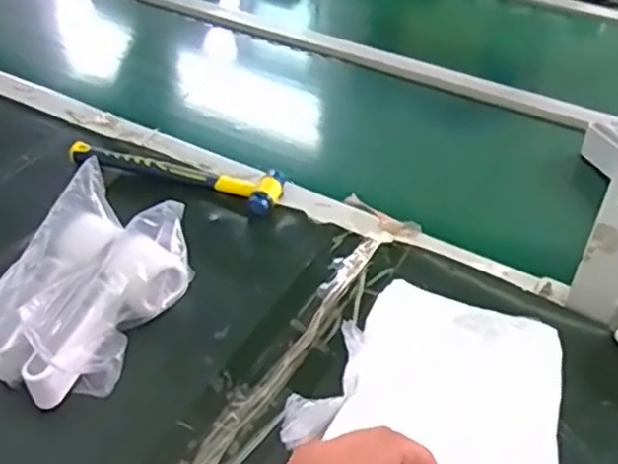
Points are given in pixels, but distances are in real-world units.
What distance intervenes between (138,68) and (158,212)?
146.4 centimetres

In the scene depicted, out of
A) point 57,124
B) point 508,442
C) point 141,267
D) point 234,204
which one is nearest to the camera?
point 508,442

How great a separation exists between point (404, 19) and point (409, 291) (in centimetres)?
144.8

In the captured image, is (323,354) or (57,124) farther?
(57,124)

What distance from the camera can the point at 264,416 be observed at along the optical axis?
535 millimetres

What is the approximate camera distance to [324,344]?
58.9 centimetres

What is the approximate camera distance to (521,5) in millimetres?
1270

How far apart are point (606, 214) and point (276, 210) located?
322 mm

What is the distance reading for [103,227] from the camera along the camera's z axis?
2.066 feet

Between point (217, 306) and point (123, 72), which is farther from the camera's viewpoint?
point (123, 72)

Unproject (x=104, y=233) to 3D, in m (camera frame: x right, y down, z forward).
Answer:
(-0.185, 0.001, 0.629)

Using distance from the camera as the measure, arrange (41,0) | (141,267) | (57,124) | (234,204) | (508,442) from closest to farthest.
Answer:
(508,442), (141,267), (234,204), (57,124), (41,0)

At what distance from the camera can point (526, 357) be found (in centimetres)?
52.7

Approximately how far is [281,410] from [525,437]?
0.180 m

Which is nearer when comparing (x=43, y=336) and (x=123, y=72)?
(x=43, y=336)

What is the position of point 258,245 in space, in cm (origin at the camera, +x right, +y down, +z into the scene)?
(-5.0, 1.3, 69.7)

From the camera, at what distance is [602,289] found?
58.8 cm

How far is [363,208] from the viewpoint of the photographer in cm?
75.0

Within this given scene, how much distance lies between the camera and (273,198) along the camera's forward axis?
72.5 cm

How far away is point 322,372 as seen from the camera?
567 millimetres

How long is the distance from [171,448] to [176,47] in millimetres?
1607

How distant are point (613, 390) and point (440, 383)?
0.516ft

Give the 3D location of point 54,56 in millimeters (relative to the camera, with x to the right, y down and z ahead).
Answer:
(-745, -513, 2028)
